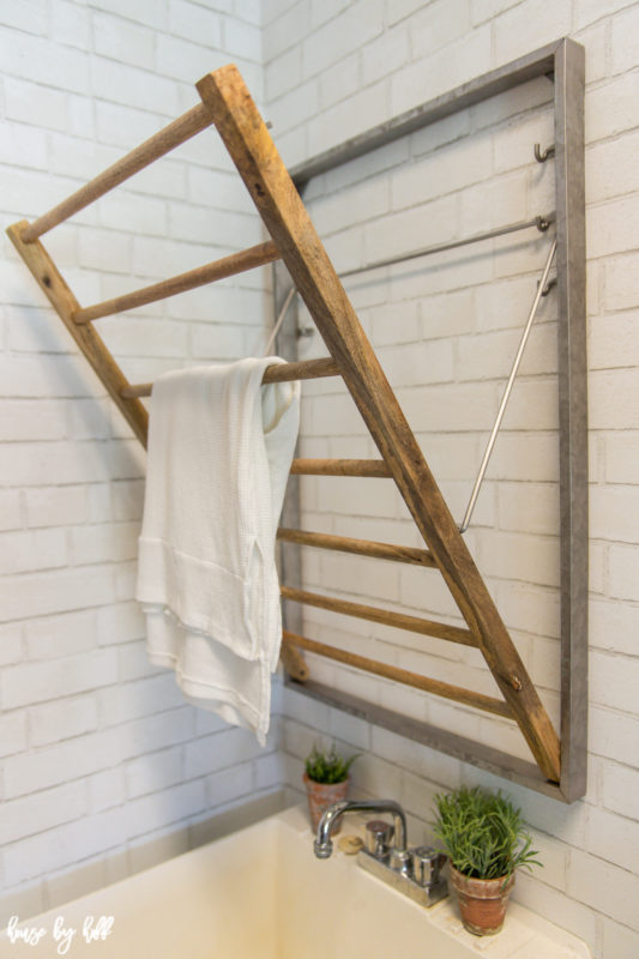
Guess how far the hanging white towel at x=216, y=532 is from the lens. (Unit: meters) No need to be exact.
I'd estimate 1.4 meters.

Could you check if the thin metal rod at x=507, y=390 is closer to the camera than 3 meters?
Yes

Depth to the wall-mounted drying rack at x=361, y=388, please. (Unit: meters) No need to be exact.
Close to 1.2 meters.

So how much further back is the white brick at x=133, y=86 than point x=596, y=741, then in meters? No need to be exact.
My estimate is 0.3 meters.

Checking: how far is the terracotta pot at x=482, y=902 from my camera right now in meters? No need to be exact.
1.4 meters, roughly.

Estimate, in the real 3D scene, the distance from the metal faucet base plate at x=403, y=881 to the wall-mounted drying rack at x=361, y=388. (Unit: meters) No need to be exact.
Roughly 0.8 meters.

